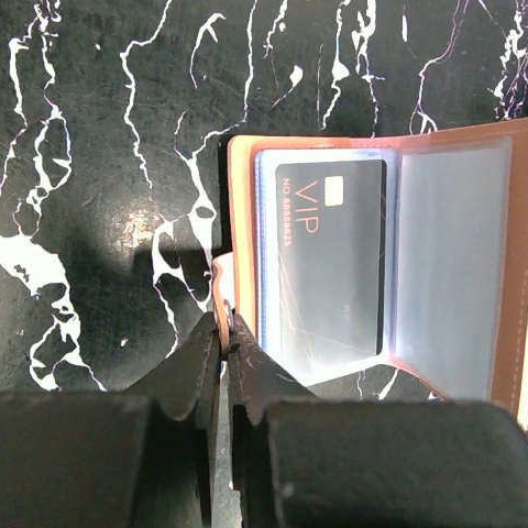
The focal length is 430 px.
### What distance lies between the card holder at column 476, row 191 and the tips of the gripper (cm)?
9.4 cm

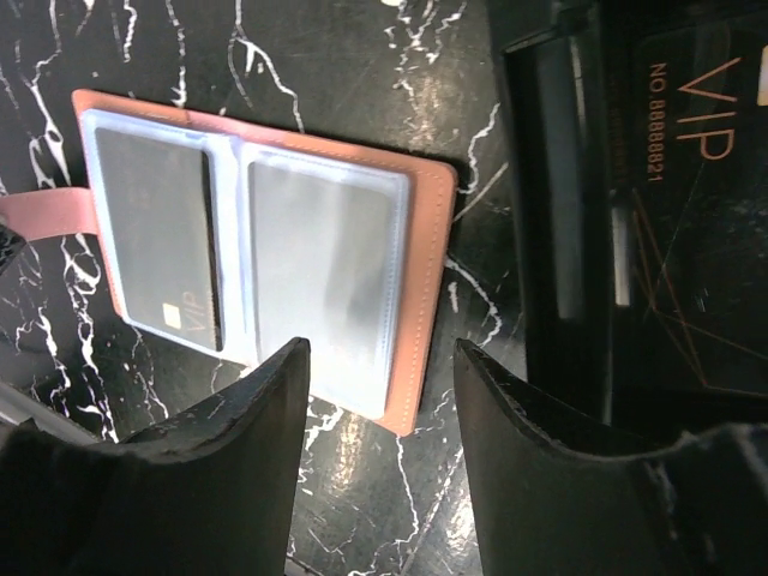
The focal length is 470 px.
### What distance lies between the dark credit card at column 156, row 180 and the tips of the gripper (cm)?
10.8 cm

